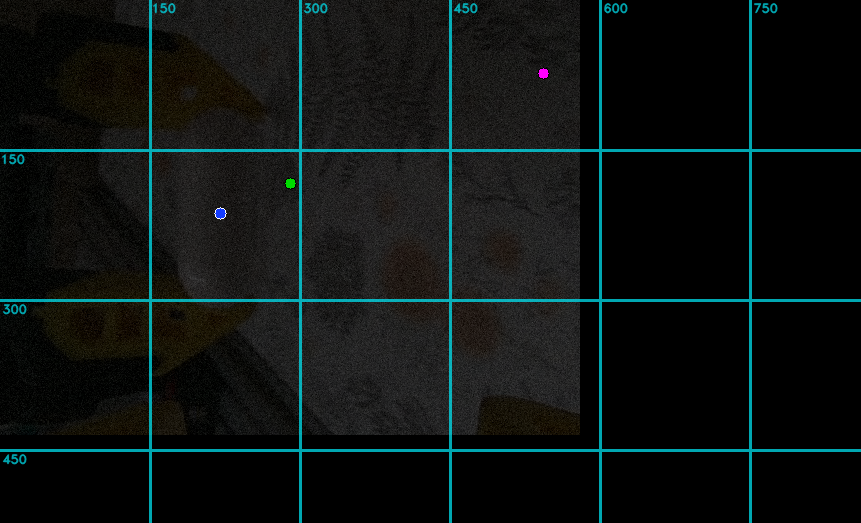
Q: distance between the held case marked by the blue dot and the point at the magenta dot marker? 144 mm
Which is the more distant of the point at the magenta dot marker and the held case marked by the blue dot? The point at the magenta dot marker
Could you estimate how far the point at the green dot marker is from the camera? 384 mm
